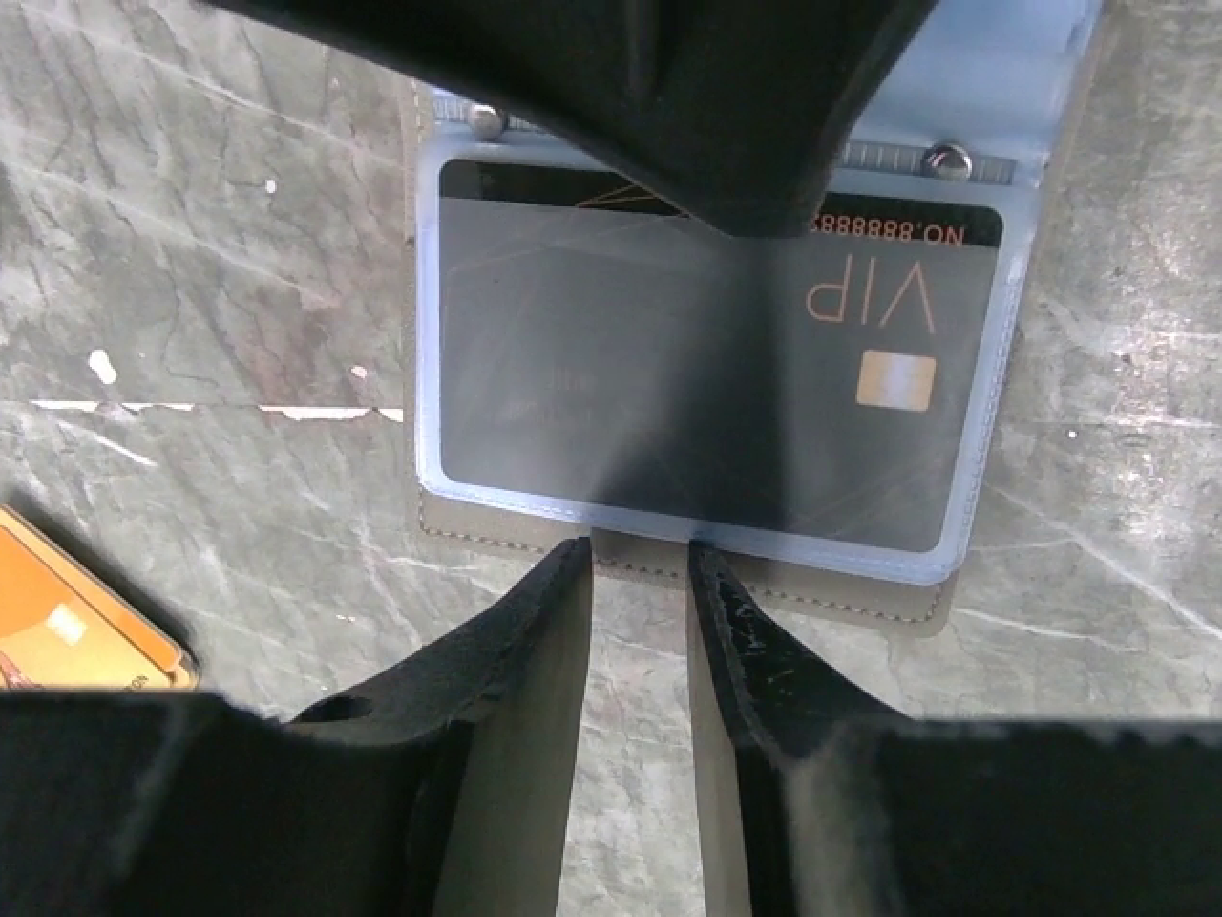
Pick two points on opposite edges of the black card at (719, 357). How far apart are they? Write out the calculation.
Actual span: about 8.6 cm
Opposite edges: (441, 331), (971, 381)
Apparent span = sqrt((971 - 441)^2 + (381 - 331)^2) = 532 px
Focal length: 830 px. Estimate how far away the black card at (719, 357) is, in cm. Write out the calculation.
Distance from the camera = focal length * actual span / apparent span = 830 * 8.6 / 532 = 13.4 cm
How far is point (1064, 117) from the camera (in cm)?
11.9
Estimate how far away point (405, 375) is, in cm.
15.8
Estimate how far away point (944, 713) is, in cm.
15.9
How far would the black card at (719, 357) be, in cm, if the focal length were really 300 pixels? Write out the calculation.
Distance from the camera = focal length * actual span / apparent span = 300 * 8.6 / 532 = 4.8 cm
